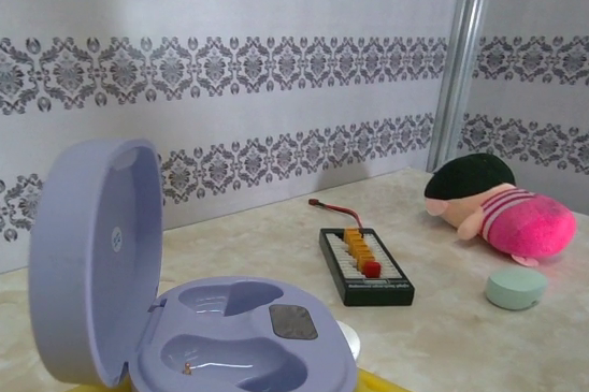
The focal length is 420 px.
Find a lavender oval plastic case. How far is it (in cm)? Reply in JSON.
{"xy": [239, 363], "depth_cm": 7.7}
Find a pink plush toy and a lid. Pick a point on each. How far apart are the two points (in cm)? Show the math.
Pink plush toy: pixel (473, 193), depth ≈ 52.6 cm
Lid: pixel (102, 179), depth ≈ 5.8 cm
Gap across the image ≈ 31.8 cm
Depth gap = 52.6 - 5.8 = 46.8 cm
Distance = √(gap across the image² + depth gap²) = √(31.8² + 46.8²) = 56.6 cm
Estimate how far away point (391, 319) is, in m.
0.390
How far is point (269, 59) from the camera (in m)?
0.572
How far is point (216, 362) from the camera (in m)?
0.078
